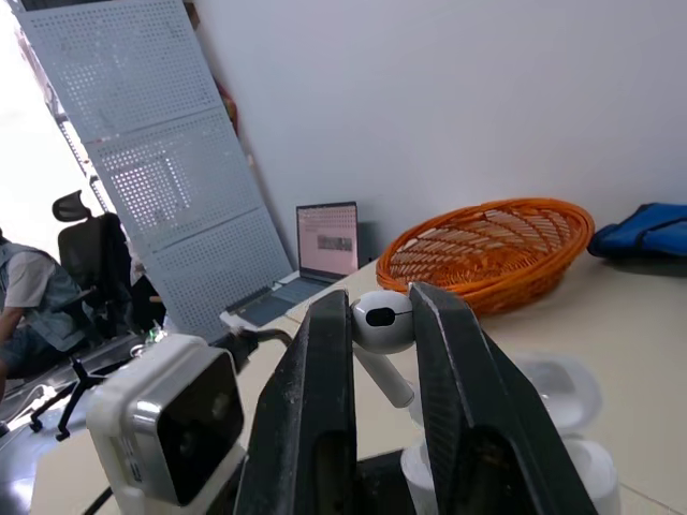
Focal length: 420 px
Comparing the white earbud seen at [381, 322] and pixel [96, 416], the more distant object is pixel [96, 416].
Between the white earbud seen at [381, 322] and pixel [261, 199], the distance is fifty-four inches.
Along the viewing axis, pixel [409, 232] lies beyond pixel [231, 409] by nineteen inches.
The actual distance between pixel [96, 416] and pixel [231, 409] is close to two inches.
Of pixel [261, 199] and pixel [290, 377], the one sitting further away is pixel [261, 199].
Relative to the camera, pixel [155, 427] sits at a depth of five inches.
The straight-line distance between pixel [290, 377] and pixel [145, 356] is four inches.
